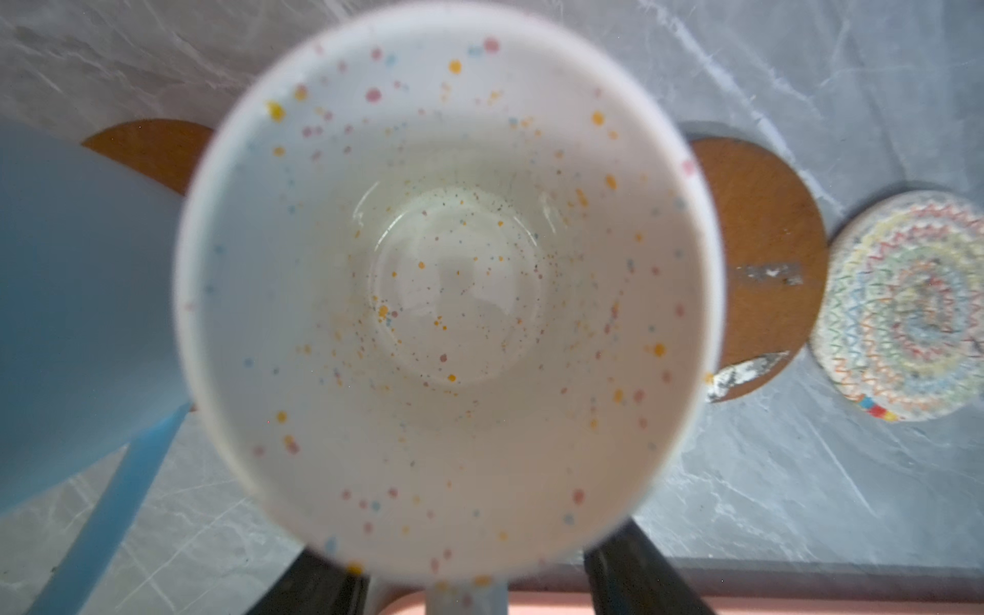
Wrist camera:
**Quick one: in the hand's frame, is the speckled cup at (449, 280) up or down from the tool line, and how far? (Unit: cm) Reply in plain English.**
You'd move 3.1 cm up.

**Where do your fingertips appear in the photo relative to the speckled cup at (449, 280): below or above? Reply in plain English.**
The fingertips appear below the speckled cup at (449, 280) in the photo.

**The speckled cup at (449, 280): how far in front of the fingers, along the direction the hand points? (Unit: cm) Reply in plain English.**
Close to 6.9 cm.

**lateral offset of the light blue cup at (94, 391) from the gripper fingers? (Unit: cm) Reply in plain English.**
Around 7.4 cm left.

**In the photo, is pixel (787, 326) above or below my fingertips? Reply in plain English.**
In the photo, pixel (787, 326) is above the fingertips.

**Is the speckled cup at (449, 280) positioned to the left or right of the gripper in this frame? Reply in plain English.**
Left, I think.

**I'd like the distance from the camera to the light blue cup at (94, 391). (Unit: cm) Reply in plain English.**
It's about 6.7 cm away.

